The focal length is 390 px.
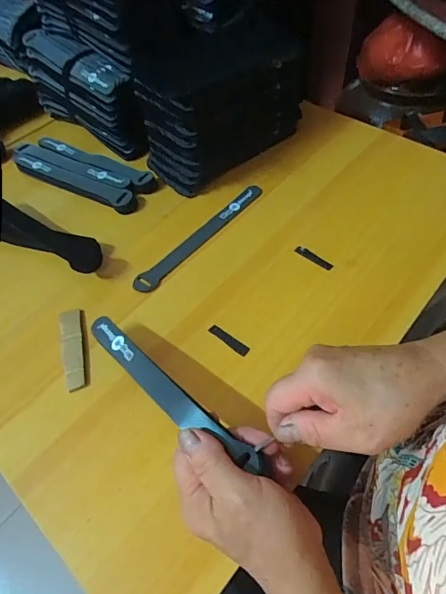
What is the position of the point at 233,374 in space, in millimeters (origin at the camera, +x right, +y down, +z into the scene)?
(9, 70, 349)

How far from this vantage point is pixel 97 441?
1.075 ft

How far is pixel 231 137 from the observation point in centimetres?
47.6

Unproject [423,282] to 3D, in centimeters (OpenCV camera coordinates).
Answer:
(20.6, -1.5, 40.2)

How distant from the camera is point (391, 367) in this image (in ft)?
0.757

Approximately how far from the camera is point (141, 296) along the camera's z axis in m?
0.403

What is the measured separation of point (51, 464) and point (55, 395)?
2.30 inches

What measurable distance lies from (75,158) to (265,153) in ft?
0.831

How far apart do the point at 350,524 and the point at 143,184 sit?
423 millimetres

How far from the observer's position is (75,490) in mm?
308

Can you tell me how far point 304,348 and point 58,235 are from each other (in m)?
0.291

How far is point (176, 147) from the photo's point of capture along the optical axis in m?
0.438

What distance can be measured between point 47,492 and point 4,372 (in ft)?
0.406

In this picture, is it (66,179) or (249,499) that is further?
(66,179)

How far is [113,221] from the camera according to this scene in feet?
1.611

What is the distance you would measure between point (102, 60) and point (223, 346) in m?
0.397

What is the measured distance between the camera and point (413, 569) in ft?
0.593

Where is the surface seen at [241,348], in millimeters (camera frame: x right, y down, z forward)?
(18, 48, 365)

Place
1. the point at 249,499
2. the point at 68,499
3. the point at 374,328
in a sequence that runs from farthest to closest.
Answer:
the point at 374,328, the point at 68,499, the point at 249,499

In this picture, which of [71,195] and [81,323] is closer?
[81,323]

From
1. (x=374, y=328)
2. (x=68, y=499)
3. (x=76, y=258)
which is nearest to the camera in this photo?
(x=68, y=499)

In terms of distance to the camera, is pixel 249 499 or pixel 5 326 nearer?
pixel 249 499

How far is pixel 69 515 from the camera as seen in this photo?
29.8 cm
